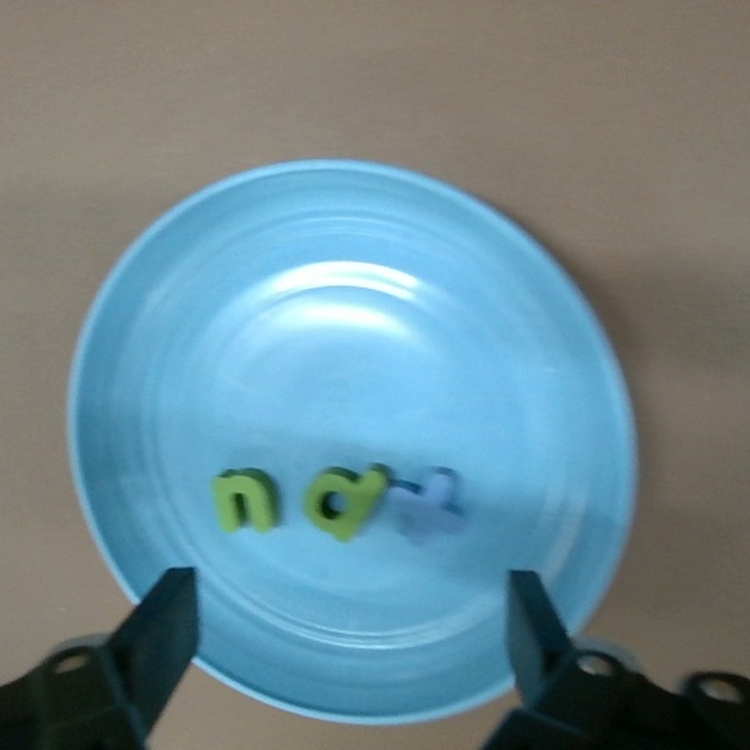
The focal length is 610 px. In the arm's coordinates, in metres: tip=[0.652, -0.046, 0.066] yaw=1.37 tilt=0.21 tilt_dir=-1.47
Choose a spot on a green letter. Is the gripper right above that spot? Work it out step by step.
Green letter: at (341, 499)
Going straight down, the gripper lands at: (396, 522)
Offset right in the image ~ -0.020 m
Offset up in the image ~ 0.008 m
Image right, in the arm's axes = (cos(yaw), sin(yaw)) = (cos(1.37), sin(1.37)) = (0.199, 0.980)
Image up, in the arm's axes = (-sin(yaw), cos(yaw)) = (-0.980, 0.199)
Move = offset right * image right + offset up * image up = -0.020 * (0.199, 0.980) + 0.008 * (-0.980, 0.199) = (-0.012, -0.018) m
Goal = tip + move = (0.652, -0.046) + (-0.012, -0.018) = (0.640, -0.064) m
Length of the move = sqrt((-0.012)**2 + (-0.018)**2) = 0.022 m
Lined up (within 0.02 m)? 0.022 >= 0.02, so no
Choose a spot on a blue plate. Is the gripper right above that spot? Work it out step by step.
Blue plate: at (316, 316)
Going straight down, the gripper lands at: (396, 522)
Offset right in the image ~ -0.028 m
Offset up in the image ~ 0.077 m
Image right, in the arm's axes = (cos(yaw), sin(yaw)) = (cos(1.37), sin(1.37)) = (0.199, 0.980)
Image up, in the arm's axes = (-sin(yaw), cos(yaw)) = (-0.980, 0.199)
Move = offset right * image right + offset up * image up = -0.028 * (0.199, 0.980) + 0.077 * (-0.980, 0.199) = (-0.081, -0.012) m
Goal = tip + move = (0.652, -0.046) + (-0.081, -0.012) = (0.571, -0.058) m
Length of the move = sqrt((-0.081)**2 + (-0.012)**2) = 0.082 m
Lined up (within 0.02 m)? 0.082 >= 0.02, so no
